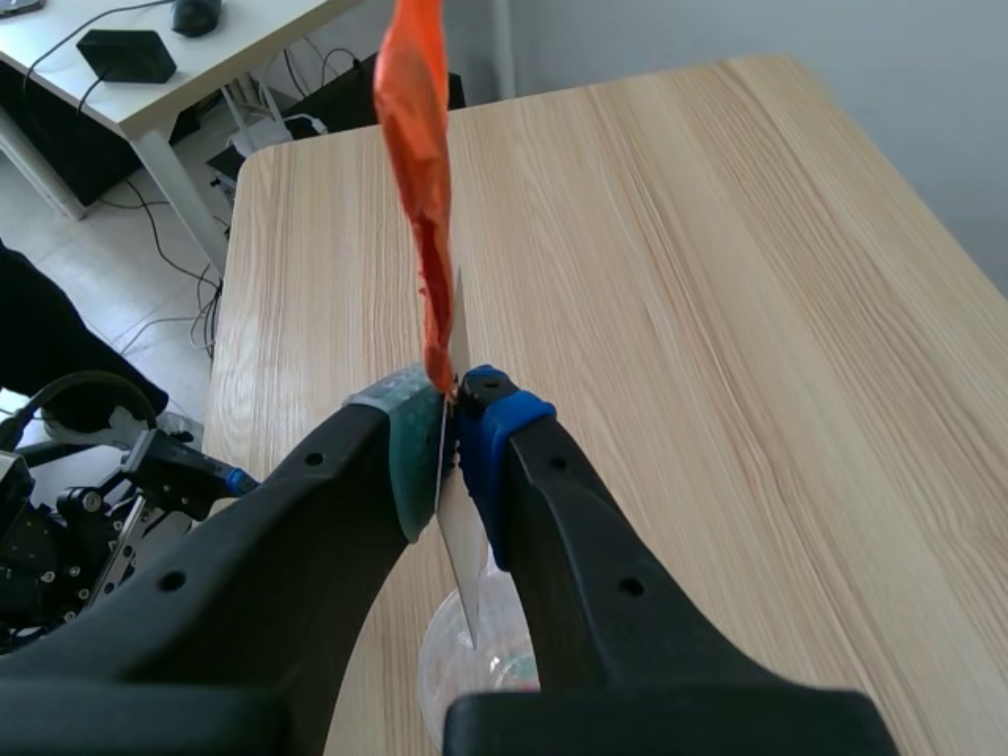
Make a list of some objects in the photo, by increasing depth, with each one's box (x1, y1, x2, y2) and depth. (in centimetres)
1. clear plastic cup: [417, 559, 539, 751], 35.3 cm
2. black power adapter: [77, 30, 176, 83], 71.8 cm
3. white desk: [0, 0, 361, 272], 78.1 cm

